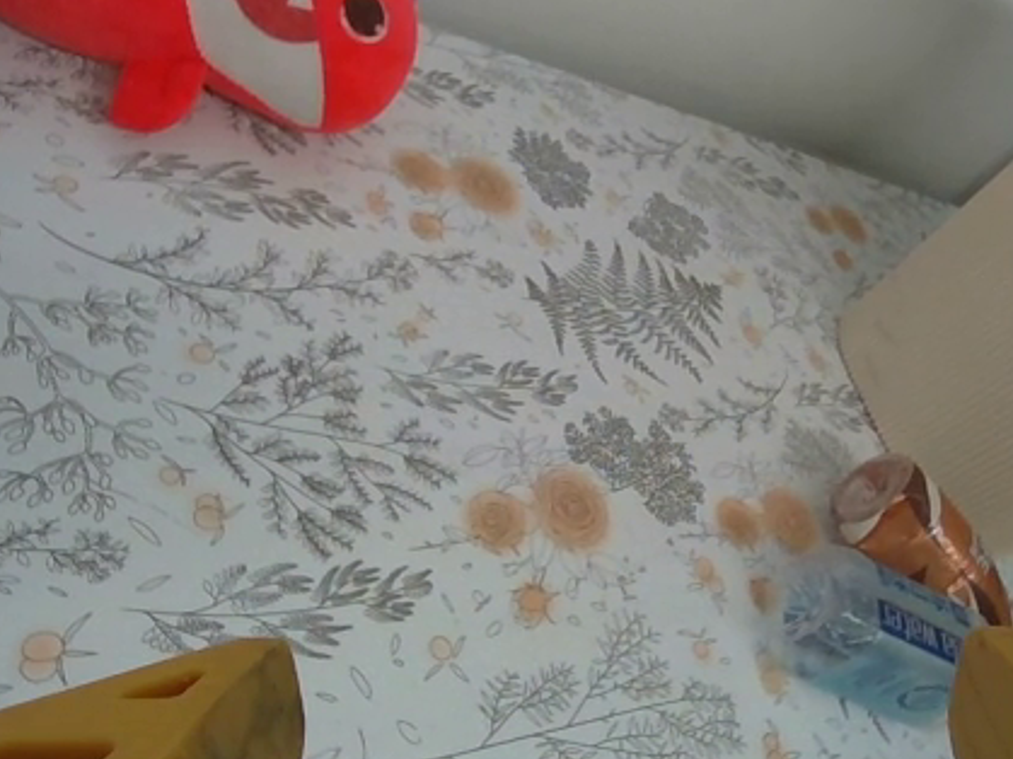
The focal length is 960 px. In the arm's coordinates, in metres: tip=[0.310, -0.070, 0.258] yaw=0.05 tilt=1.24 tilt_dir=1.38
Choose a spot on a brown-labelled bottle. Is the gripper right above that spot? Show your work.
Brown-labelled bottle: pixel (919, 530)
Going straight down, the gripper lands: below the picture
Gap right in the picture ≈ 0.329 m
Gap up in the picture ≈ 0.213 m
Picture right, in the arm's axes = (cos(yaw), sin(yaw)) = (cos(0.05), sin(0.05)) = (0.999, 0.050)
Picture up, in the arm's axes = (-sin(yaw), cos(yaw)) = (-0.050, 0.999)
Move = gap right · picture right + gap up · picture up = 0.329 · (0.999, 0.050) + 0.213 · (-0.050, 0.999) = (0.318, 0.229) m
Target = tip + move = (0.310, -0.070) + (0.318, 0.229) = (0.628, 0.159) m
Distance to move = √(0.318² + 0.229²) = 0.392 m
Lined up (within 0.02 m)? 0.392 ≥ 0.02, so no
